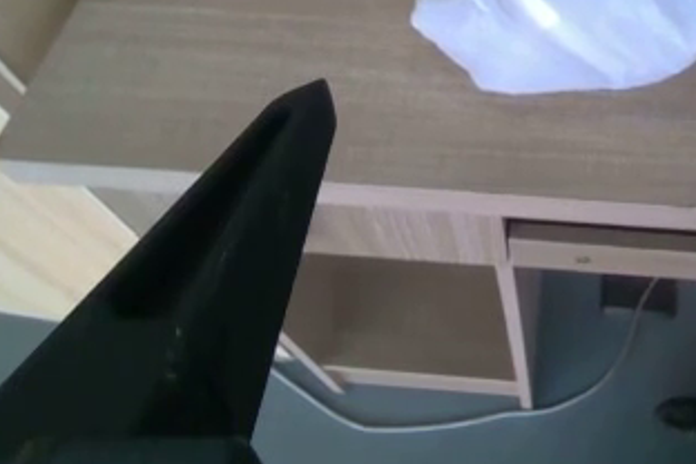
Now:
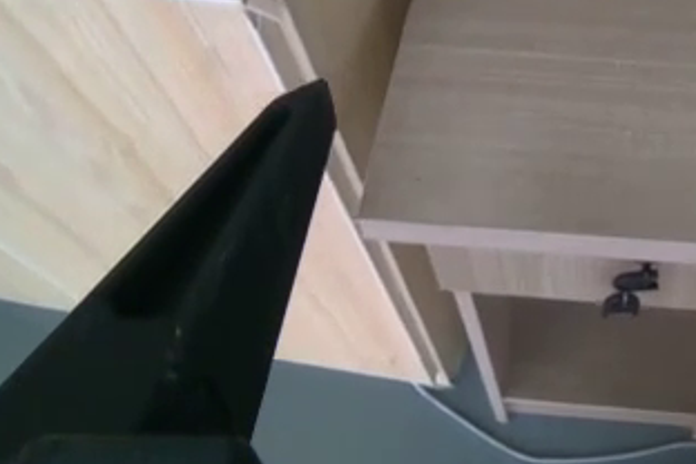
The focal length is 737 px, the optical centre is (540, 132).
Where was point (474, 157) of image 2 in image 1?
[113, 103]
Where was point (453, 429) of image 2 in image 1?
[293, 397]
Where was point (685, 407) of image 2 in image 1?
[497, 373]
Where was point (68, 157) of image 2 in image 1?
out of view
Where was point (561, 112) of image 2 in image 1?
[206, 63]
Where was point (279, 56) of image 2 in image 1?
out of view
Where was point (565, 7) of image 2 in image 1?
out of view
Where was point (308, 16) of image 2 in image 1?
out of view
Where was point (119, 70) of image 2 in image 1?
out of view
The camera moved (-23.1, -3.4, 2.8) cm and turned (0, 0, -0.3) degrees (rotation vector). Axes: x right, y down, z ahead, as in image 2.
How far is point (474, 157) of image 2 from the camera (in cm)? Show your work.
In image 1: (113, 103)
Lens distortion: small
With the camera's turn undone = (113, 103) rotated by (0, 0, 0.3) degrees = (113, 101)
Disparity in x = 113 - 474 = -361 px
Pixels from centre = 113 - 540 = -427 px
Depth = (focal length × move right - pixels from centre × move ahead) / disparity = (737 × (-23.1) - (-427) × 2.8) / (-361) = (-17024.7 - (-1195.6)) / (-361) = -15829.1 / (-361) = 43.8 cm
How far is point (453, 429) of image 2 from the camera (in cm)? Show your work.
In image 1: (293, 397)
Lens distortion: small
With the camera's turn undone = (293, 397) rotated by (0, 0, 0.3) degrees = (292, 396)
Disparity in x = 292 - 453 = -161 px
Pixels from centre = 292 - 540 = -248 px
Depth = (focal length × move right - pixels from centre × move ahead) / disparity = (737 × (-23.1) - (-248) × 2.8) / (-161) = (-17024.7 - (-694.4)) / (-161) = -16330.3 / (-161) = 101.4 cm
